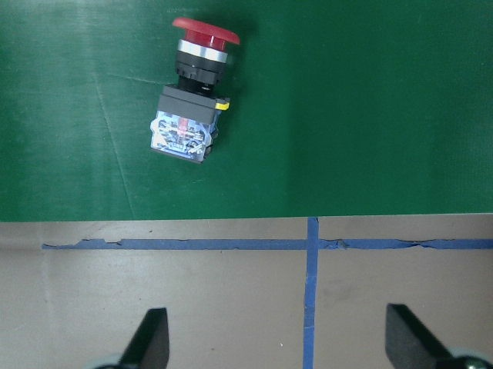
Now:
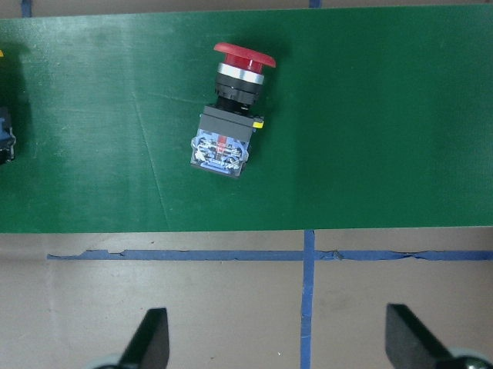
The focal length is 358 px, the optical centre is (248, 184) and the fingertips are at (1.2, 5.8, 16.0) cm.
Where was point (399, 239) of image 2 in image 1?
[406, 227]
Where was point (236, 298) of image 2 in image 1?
[238, 288]
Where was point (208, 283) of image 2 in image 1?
[208, 273]
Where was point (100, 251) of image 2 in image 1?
[96, 241]
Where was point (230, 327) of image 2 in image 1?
[231, 317]
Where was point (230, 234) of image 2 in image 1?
[230, 222]
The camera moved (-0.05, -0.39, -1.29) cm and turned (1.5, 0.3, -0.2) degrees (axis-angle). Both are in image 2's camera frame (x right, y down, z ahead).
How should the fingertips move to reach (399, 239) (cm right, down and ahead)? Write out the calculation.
Match in image 1: (406, 227)
Lens distortion: small
Corrected for the turn = (406, 227) rotated by (-1.5, -0.3, 0.2) degrees = (404, 237)
Disparity in x = 404 − 399 = 5 px, too small to triangulate
Depth ≈ 33.4 cm
Right of the camera = (x − centre x) × depth ÷ focal length = (399 − 248) × 33.4 ÷ 358 = 14.1 cm
Down from the camera = (y − centre y) × depth ÷ focal length = (239 − 184) × 33.4 ÷ 358 = 5.1 cm
From the fingertips = (right, down, depth) − fingertips = (14.1, 5.1, 33.4) − (1.2, 5.8, 16.0) = (12.9, -0.7, 17.4) cm
Would closing now pinch that exact spot? no
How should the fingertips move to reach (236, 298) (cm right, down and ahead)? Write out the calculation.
Match in image 1: (238, 288)
Lens distortion: small
Corrected for the turn = (238, 288) rotated by (-1.5, -0.3, 0.2) degrees = (236, 298)
Disparity in x = 236 − 236 = 0 px, too small to triangulate
Depth ≈ 34.8 cm
Right of the camera = (x − centre x) × depth ÷ focal length = (236 − 248) × 34.8 ÷ 358 = -1.2 cm
Down from the camera = (y − centre y) × depth ÷ focal length = (298 − 184) × 34.8 ÷ 358 = 11.1 cm
From the fingertips = (right, down, depth) − fingertips = (-1.2, 11.1, 34.8) − (1.2, 5.8, 16.0) = (-2.4, 5.3, 18.8) cm
Would closing now pinch that exact spot? no
